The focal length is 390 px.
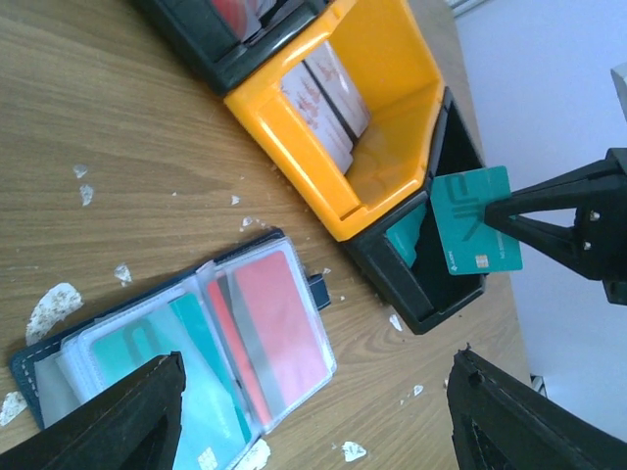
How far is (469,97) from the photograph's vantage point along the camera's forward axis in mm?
682

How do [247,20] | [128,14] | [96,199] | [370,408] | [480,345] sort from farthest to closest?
[480,345], [370,408], [247,20], [128,14], [96,199]

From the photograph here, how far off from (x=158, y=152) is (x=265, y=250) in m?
0.079

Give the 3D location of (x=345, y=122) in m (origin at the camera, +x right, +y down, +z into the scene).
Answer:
(0.028, -0.096, 0.318)

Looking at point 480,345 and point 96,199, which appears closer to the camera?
point 96,199

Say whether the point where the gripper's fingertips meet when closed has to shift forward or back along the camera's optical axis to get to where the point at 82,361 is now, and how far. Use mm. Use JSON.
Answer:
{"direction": "forward", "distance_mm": 52}

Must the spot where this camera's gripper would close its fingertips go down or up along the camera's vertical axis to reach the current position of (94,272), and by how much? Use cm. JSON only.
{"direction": "up", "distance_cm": 1.9}

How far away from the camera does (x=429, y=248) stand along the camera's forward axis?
374mm

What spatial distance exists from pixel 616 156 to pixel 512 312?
1.505 feet

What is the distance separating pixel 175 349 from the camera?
177 mm

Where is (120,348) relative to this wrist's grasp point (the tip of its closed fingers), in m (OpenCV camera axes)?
(-0.080, 0.011, 0.063)

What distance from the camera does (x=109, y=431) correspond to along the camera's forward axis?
6.4 cm

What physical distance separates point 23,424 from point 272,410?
0.378 feet

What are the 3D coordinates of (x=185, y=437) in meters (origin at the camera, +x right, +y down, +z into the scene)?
(-0.057, 0.090, 0.172)

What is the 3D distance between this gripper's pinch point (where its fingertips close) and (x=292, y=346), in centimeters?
13.6

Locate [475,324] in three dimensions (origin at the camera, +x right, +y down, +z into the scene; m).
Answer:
(0.215, 0.113, 0.504)

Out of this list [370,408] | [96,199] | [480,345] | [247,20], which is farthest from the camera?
[480,345]

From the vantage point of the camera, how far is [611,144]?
60.7cm

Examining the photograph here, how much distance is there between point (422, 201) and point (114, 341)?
0.199m

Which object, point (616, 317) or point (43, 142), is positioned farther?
point (616, 317)

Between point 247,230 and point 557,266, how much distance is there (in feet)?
2.076

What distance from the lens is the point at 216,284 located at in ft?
0.665

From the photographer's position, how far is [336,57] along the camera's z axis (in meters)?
0.329

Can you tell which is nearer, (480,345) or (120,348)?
(120,348)

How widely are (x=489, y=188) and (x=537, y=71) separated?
1.814 feet

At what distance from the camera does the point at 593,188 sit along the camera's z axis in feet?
0.737

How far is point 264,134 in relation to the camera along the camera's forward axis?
0.219 metres
